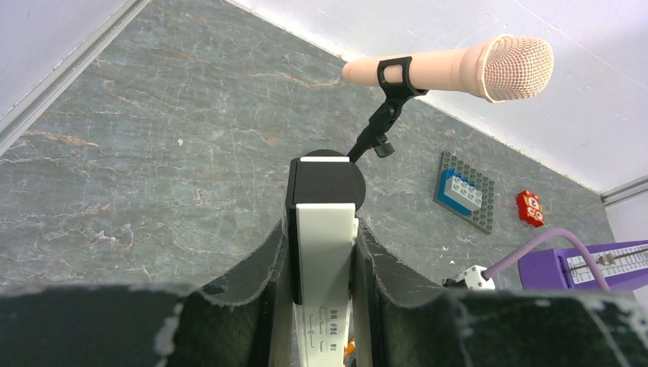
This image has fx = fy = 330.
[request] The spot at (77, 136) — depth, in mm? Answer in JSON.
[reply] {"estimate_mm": 391}
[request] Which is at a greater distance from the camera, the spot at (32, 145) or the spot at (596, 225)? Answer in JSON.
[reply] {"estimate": "spot at (596, 225)"}
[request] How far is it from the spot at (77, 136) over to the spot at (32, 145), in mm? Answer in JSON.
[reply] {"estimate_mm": 42}
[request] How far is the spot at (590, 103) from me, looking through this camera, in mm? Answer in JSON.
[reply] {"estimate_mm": 690}
